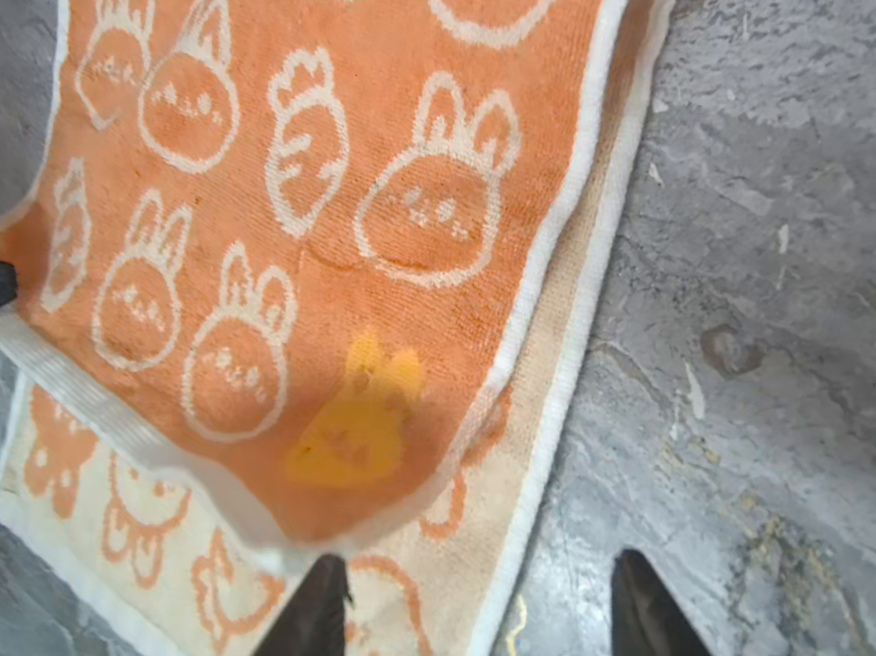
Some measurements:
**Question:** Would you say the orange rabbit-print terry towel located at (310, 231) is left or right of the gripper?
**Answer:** Left

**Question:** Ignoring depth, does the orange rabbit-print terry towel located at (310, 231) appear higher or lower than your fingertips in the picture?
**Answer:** Higher

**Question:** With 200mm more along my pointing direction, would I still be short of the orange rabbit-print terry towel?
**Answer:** No

